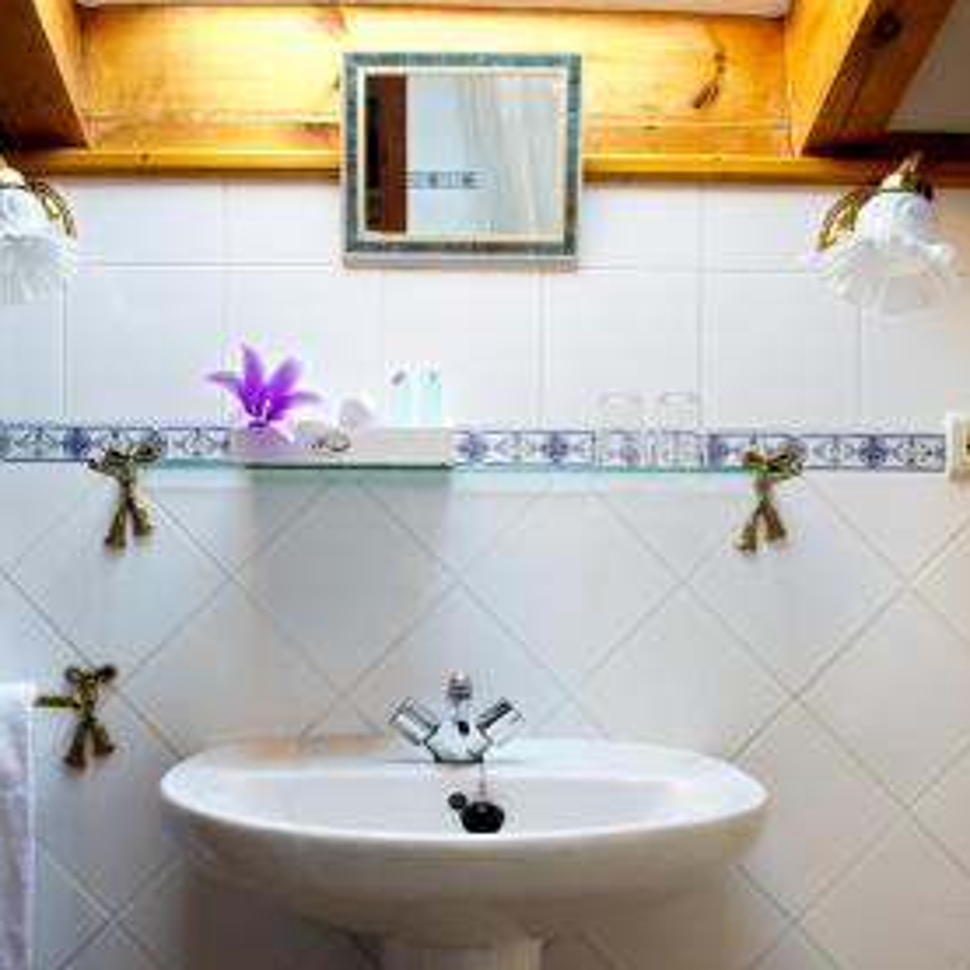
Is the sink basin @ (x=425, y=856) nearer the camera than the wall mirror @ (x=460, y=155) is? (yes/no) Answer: Yes.
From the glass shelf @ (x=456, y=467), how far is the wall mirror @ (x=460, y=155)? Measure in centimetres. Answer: About 42.4 centimetres.
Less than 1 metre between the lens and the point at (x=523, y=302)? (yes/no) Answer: No.
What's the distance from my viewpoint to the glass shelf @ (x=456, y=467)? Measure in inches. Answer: About 59.0 inches.
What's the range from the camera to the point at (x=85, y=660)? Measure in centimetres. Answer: About 156.2 centimetres.
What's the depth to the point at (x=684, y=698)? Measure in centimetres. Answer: About 156.2 centimetres.
